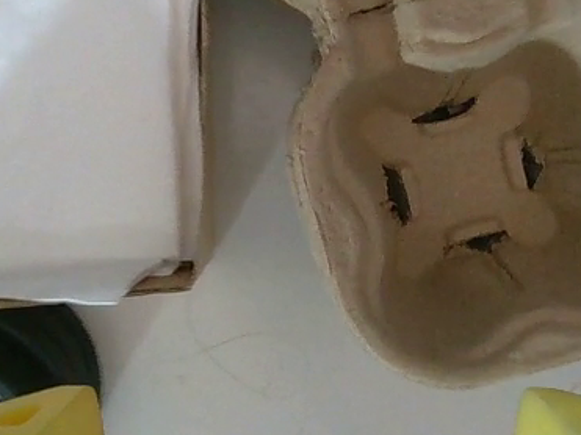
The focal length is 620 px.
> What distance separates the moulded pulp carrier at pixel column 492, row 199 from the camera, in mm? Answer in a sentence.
The camera's distance to the moulded pulp carrier at pixel column 492, row 199 comes out to 202 mm.
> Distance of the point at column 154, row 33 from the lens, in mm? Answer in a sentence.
The point at column 154, row 33 has a depth from the camera of 200 mm.
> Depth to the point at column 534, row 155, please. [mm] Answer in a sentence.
The point at column 534, row 155 is at a depth of 197 mm.
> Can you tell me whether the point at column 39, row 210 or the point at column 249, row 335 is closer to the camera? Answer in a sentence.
The point at column 39, row 210 and the point at column 249, row 335 differ in depth, and the closer of them is the point at column 39, row 210.
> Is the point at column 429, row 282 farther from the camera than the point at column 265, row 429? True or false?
false
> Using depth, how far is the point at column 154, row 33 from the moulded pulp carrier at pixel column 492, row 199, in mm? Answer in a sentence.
Measured point to point, the point at column 154, row 33 and the moulded pulp carrier at pixel column 492, row 199 are 124 mm apart.
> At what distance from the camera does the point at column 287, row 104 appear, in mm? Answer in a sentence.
Seen from the camera, the point at column 287, row 104 lies at a depth of 238 mm.
